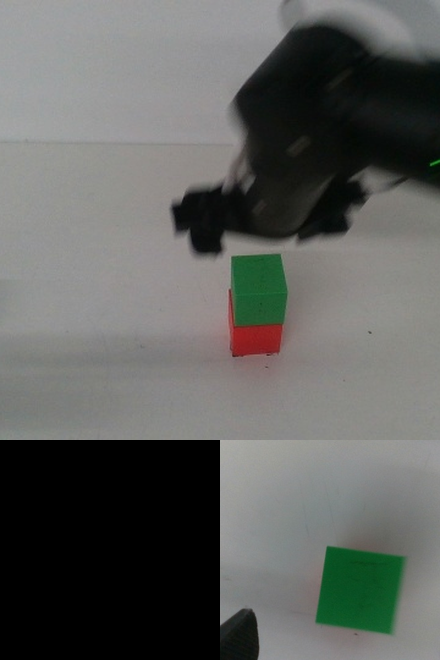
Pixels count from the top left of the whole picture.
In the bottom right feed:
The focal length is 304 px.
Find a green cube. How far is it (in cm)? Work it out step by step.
Position in the image: (360, 588)
Edge pixels: (321, 584), (398, 595)
Size in the image = √((398 − 321)² + (595 − 584)²) = 78 px
Actual size ≈ 4.9 cm
Distance = focal length × actual size / size in the image = 304 × 4.9 / 78 = 19.1 cm
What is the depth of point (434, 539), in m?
0.29
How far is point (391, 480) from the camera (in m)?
0.29
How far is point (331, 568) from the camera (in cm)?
19.4
